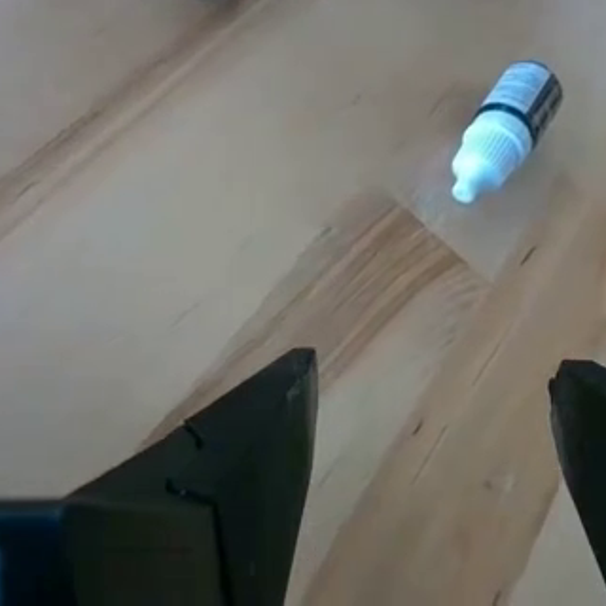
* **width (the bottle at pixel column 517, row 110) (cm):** 1.8
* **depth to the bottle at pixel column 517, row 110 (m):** 0.170
